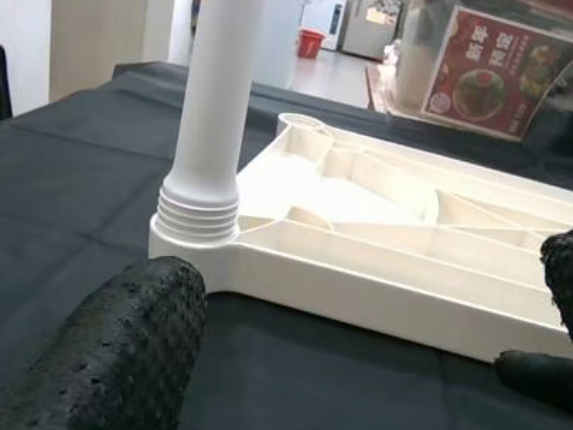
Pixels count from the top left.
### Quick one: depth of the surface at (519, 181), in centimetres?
Around 62.3 centimetres

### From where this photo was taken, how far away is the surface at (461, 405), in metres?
Around 0.295 metres

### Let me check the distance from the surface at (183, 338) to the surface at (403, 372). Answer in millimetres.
Around 250 millimetres

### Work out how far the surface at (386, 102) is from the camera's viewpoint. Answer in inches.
Around 41.7 inches

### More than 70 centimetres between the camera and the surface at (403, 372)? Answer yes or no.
No

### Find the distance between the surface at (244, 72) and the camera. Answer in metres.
Around 0.328 metres

